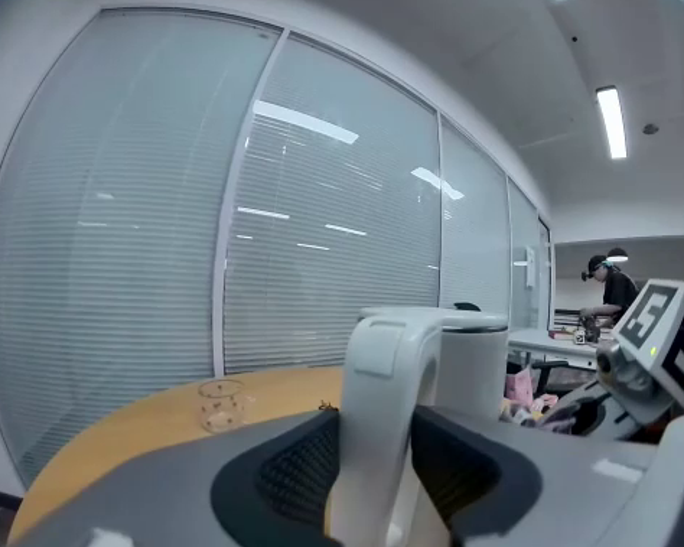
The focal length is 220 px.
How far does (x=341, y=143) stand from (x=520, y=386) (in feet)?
4.992

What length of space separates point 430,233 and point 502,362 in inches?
46.50

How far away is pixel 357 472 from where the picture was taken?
0.294 ft

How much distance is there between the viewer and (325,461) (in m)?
0.086

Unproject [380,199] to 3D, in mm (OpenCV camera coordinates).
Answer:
(179, -364, 1045)

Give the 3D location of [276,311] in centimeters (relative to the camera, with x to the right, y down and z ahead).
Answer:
(-24.6, 13.5, 80.1)

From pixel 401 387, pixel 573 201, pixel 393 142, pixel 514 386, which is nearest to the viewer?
pixel 401 387

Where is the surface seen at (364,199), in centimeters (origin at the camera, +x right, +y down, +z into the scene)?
(9.8, -34.5, 100.5)

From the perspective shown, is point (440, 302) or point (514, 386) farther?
point (440, 302)

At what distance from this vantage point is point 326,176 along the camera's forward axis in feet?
3.048

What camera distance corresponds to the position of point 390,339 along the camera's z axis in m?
0.099

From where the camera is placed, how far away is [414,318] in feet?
0.334

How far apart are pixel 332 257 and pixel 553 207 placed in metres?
4.111

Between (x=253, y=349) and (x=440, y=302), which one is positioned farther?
(x=440, y=302)

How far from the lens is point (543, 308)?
7.370 ft

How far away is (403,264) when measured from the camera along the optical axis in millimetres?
1084

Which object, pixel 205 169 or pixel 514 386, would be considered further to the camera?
pixel 514 386

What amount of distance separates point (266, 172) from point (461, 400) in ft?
3.048

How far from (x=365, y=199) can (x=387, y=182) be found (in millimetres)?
181

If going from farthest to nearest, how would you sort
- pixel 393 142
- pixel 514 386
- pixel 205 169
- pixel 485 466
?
pixel 393 142
pixel 514 386
pixel 205 169
pixel 485 466

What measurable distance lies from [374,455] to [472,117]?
2448 millimetres

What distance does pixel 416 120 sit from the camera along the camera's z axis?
4.010 ft

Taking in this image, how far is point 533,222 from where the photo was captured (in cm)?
212.4
